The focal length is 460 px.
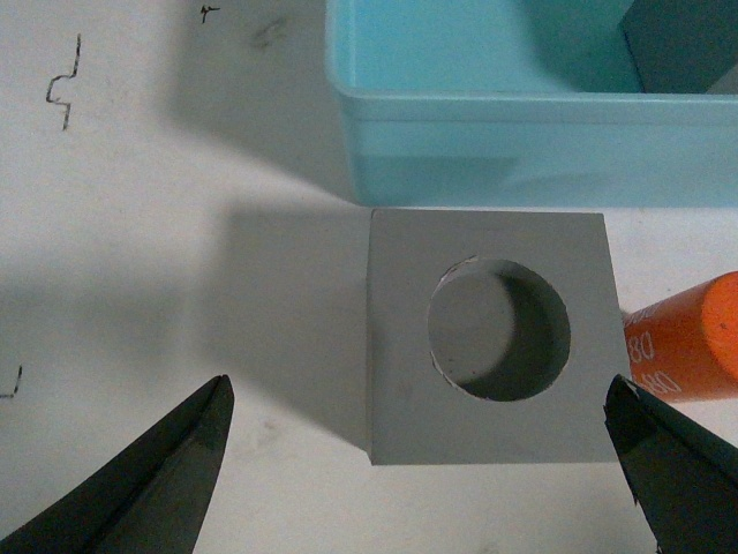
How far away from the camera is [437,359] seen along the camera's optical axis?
0.164 m

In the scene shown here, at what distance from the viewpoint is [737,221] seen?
267 millimetres

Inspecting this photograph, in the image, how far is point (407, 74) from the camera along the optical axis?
11.53 inches

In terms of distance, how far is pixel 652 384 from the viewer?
19.5cm

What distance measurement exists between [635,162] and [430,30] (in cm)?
16.9

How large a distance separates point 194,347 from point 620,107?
21.5 centimetres

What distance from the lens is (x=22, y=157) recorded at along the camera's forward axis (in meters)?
0.265

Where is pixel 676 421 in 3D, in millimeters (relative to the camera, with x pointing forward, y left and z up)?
(83, -56, -25)

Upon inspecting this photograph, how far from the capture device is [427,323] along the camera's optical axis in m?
0.155

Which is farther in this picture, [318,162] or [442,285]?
[318,162]

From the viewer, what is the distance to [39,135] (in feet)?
0.886

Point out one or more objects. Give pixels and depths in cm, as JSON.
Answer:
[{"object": "cube", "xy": [490, 335], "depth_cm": 17.0}]

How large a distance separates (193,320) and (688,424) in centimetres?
21.6

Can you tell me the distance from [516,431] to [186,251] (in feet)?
0.627

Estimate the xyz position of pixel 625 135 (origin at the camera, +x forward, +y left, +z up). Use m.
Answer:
(0.184, -0.104, 0.060)

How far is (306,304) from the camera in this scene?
24.3cm

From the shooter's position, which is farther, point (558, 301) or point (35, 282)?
point (35, 282)

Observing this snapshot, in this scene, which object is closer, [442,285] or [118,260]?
[442,285]
